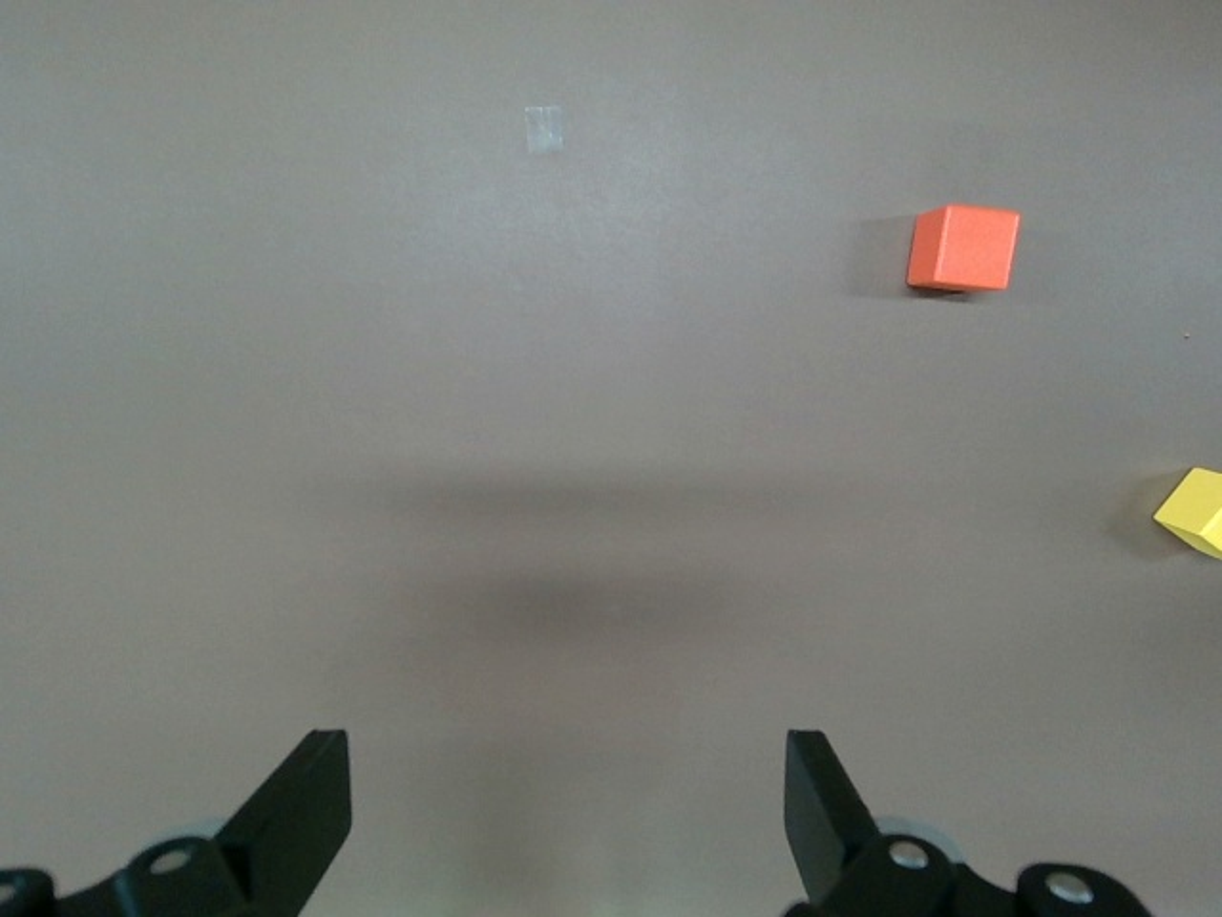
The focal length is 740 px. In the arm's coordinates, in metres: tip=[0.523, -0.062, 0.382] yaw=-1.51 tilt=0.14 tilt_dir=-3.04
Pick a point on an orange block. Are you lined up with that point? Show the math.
Orange block: pixel (965, 243)
Spot straight below the gripper: (599, 434)
Error right in the picture ≈ 0.241 m
Error up in the picture ≈ 0.127 m
Picture right, in the arm's axes = (cos(yaw), sin(yaw)) = (cos(-1.51), sin(-1.51)) = (0.061, -0.998)
Picture up, in the arm's axes = (-sin(yaw), cos(yaw)) = (0.998, 0.061)
Move = error right × picture right + error up × picture up = 0.241 × (0.061, -0.998) + 0.127 × (0.998, 0.061) = (0.141, -0.233) m
New position = tip + move = (0.523, -0.062) + (0.141, -0.233) = (0.664, -0.295) m
Distance to move = √(0.141² + (-0.233)²) = 0.272 m
Lined up (within 0.02 m)? 0.272 ≥ 0.02, so no
